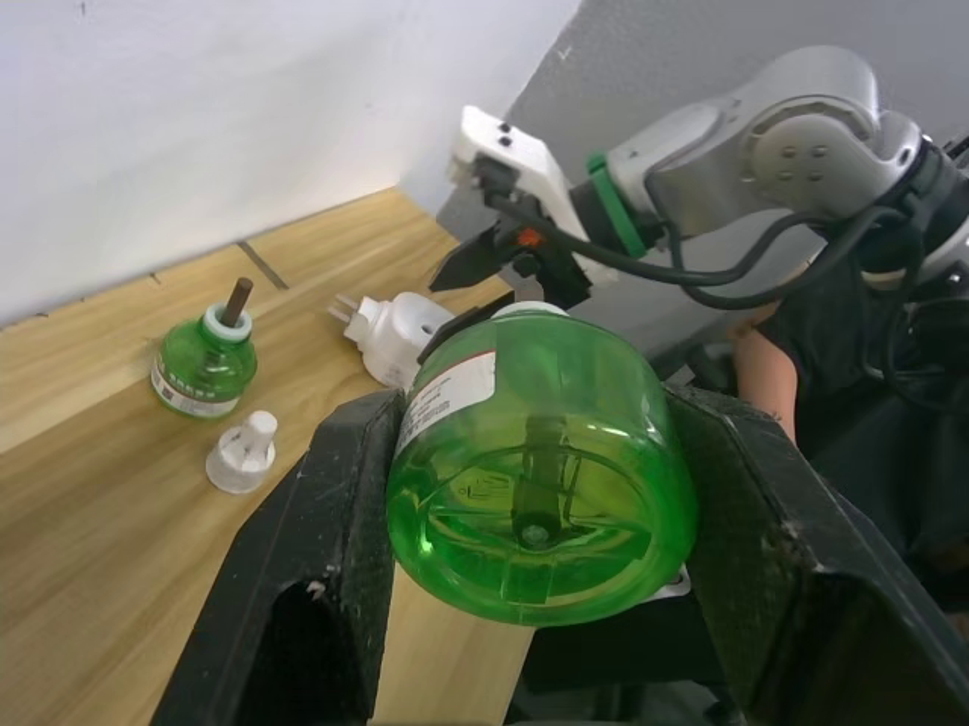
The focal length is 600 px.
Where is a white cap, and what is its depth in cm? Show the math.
Location: (239, 460)
Edge pixels: (221, 436), (269, 466)
Apparent span = √((269 − 221)² + (466 − 436)²) = 57 px
True span ≈ 2.6 cm
Distance = focal length × true span / apparent span = 600 × 2.6 / 57 = 27.4 cm
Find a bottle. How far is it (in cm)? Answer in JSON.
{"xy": [542, 505], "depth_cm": 8.0}
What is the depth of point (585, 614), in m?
0.09
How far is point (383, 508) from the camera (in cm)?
8.2
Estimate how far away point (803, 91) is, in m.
0.25
